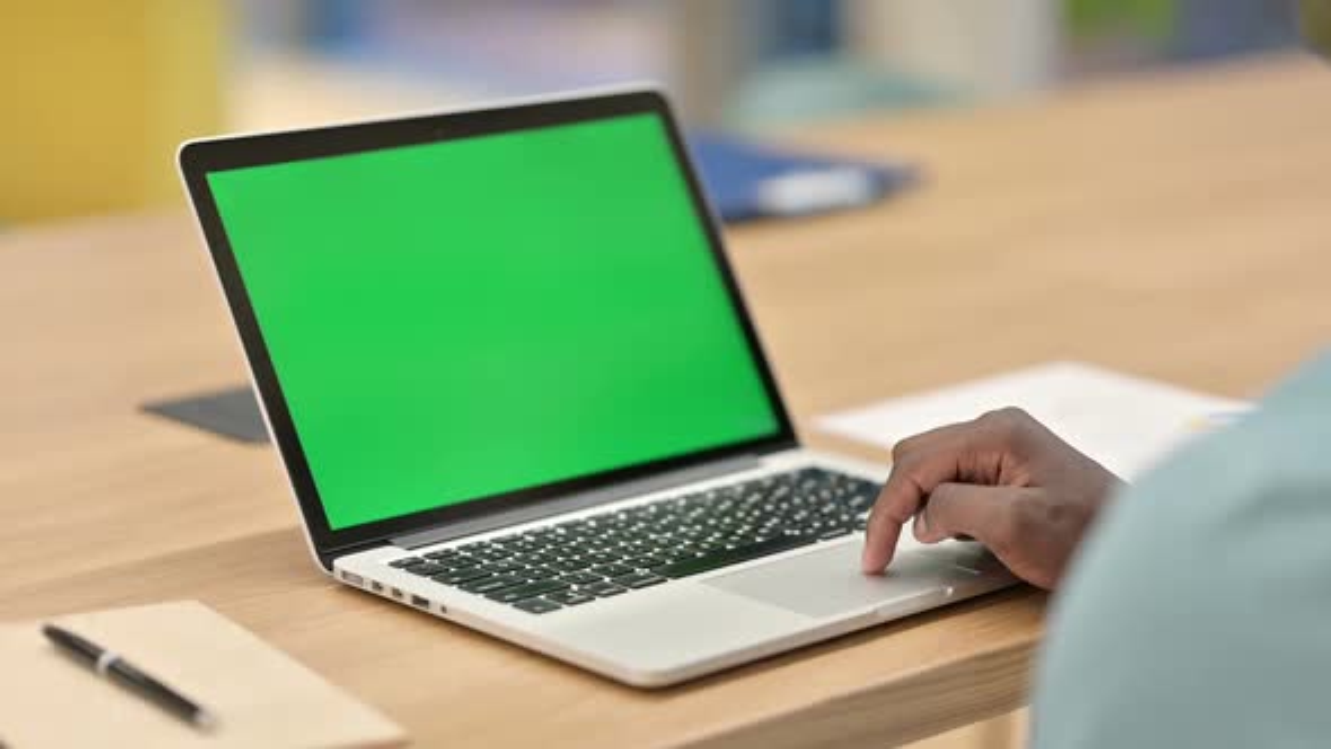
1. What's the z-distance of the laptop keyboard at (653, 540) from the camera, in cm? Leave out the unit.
152.0
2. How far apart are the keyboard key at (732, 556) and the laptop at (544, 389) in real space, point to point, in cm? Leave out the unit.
16.8
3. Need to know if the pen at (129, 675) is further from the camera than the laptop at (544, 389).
No.
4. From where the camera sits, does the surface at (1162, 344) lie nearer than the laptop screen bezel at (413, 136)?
No.
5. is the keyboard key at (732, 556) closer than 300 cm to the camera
Yes.
